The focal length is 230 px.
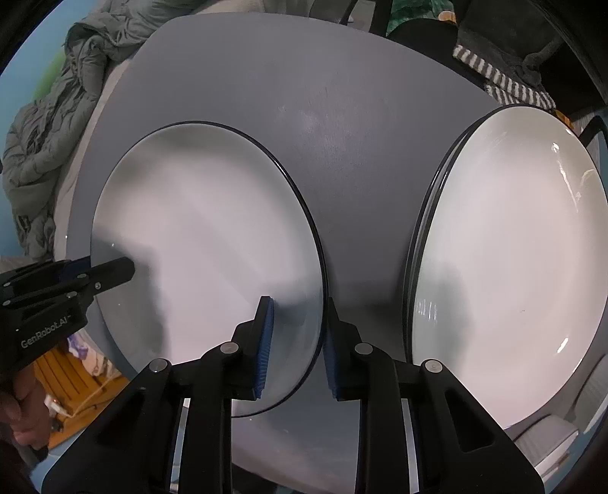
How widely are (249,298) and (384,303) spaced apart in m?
0.067

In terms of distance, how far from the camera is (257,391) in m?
0.064

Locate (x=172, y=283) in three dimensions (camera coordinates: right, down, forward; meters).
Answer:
(-0.074, 0.022, 0.131)

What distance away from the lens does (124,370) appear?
159 millimetres

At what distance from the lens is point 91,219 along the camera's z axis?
0.495ft

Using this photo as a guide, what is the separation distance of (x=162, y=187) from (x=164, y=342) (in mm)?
105

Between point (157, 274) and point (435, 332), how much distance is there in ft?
0.536

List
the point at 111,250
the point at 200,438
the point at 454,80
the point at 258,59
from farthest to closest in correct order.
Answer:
1. the point at 111,250
2. the point at 258,59
3. the point at 454,80
4. the point at 200,438

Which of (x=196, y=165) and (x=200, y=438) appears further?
(x=196, y=165)

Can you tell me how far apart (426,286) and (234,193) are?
10.2 centimetres

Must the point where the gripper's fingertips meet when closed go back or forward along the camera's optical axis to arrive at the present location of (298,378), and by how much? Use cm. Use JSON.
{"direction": "back", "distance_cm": 2.5}

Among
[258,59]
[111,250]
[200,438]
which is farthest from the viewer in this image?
[111,250]

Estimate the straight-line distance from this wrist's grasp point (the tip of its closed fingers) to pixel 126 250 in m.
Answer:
0.124

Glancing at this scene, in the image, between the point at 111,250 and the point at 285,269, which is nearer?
the point at 285,269

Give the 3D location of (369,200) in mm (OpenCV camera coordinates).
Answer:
(34, -21, 99)

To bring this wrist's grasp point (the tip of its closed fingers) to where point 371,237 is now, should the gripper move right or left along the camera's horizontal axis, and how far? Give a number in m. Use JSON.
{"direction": "right", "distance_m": 0.034}

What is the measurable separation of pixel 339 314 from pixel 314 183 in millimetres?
62

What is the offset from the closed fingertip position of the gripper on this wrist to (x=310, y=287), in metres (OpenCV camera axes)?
(0.007, -0.018, -0.022)

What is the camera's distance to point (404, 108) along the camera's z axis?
0.089 metres

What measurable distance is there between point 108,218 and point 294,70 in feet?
0.507

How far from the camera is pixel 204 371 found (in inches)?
2.47

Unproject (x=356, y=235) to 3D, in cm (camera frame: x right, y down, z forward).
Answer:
(2.8, -0.6, 10.2)

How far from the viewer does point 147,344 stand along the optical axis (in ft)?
0.460

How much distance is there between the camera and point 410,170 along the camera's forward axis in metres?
0.093

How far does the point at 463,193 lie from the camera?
8.1 cm

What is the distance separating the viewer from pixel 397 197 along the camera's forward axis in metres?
0.096
